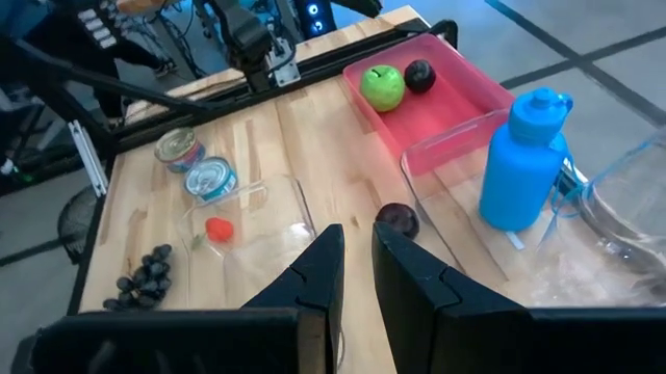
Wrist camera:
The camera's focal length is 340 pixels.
Question: If the picture loses rows of pixels from its bottom, does the green apple outlast the dark round plum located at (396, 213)? Format: JSON
Answer: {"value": "yes"}

Question: Once the picture is rotated 180 degrees, which would have the larger top-origin y pixel value, the green apple or the dark round plum? Format: JSON
Answer: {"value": "the green apple"}

